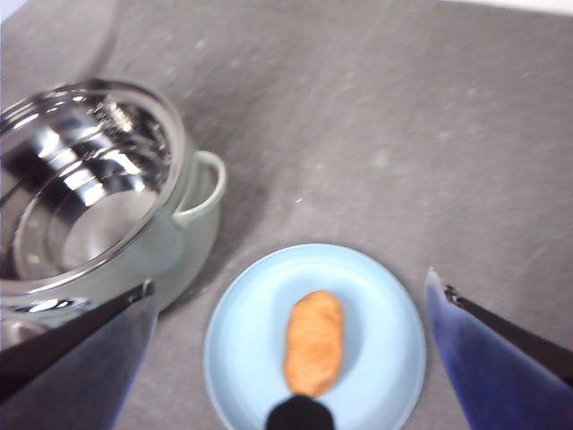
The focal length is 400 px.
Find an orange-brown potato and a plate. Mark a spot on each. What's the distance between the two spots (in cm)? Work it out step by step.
Orange-brown potato: pixel (313, 357), depth ≈ 33.1 cm
Plate: pixel (374, 393), depth ≈ 36.1 cm
Offset in the image plane ≈ 7.0 cm
Depth offset = 36.1 - 33.1 = 3.0 cm
Distance = √(offset in the image plane² + depth offset²) = √(7.0² + 3.0²) = 7.6 cm
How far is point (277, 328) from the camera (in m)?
0.400
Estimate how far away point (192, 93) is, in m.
0.593
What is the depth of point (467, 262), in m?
0.414
